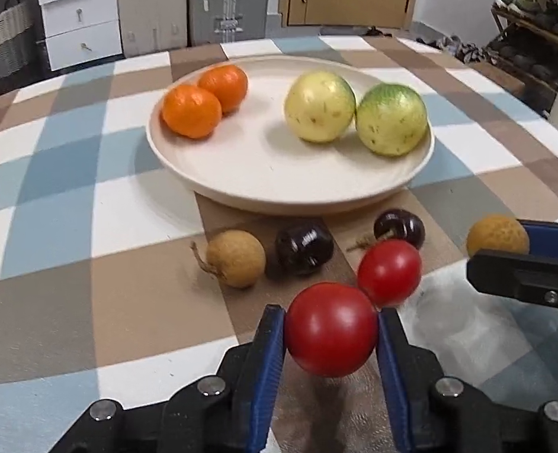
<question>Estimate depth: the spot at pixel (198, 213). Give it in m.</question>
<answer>Close to 0.23 metres.</answer>
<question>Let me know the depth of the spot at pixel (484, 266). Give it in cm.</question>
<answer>13 centimetres, roughly.</answer>
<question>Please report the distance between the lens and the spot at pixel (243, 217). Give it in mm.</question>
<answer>Maybe 227 millimetres.</answer>
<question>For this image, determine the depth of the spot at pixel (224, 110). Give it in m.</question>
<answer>About 0.29 metres.</answer>
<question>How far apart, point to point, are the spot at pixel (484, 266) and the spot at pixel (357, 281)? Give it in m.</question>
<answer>About 0.07 metres apart.</answer>
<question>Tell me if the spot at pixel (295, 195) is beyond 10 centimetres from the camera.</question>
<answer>Yes.</answer>
